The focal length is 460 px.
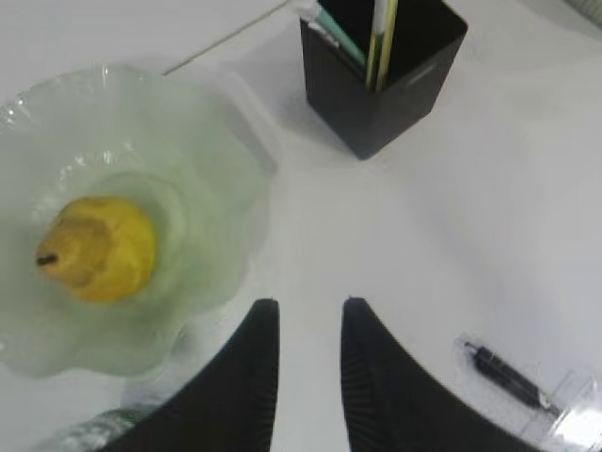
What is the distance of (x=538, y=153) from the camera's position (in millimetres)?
357

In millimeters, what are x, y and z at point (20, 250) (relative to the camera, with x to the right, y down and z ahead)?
(-204, 29, 338)

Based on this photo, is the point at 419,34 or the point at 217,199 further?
the point at 217,199

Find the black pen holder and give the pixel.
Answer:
(386, 74)

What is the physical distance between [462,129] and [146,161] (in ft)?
0.821

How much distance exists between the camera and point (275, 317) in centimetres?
10.5

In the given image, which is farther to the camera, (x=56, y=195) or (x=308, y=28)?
(x=56, y=195)

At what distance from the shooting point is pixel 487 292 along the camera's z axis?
330 mm

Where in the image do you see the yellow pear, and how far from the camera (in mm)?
(99, 248), 284 mm

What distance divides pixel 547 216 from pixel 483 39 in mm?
157

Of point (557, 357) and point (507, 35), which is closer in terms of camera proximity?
point (557, 357)

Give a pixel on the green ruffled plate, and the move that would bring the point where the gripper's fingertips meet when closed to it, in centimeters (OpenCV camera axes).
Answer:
[221, 141], offset (-5.8, -8.0, 20.4)

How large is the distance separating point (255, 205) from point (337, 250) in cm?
7.2

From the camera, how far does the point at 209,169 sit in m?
0.349

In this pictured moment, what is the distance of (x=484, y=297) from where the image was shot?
1.080 ft

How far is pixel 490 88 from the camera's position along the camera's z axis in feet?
1.232

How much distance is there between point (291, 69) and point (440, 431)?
358 millimetres

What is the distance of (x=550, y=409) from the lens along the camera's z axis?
30.6 centimetres

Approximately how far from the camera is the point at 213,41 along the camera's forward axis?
1.316 feet

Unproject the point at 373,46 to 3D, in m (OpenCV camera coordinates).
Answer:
(0.049, -0.112, 0.316)
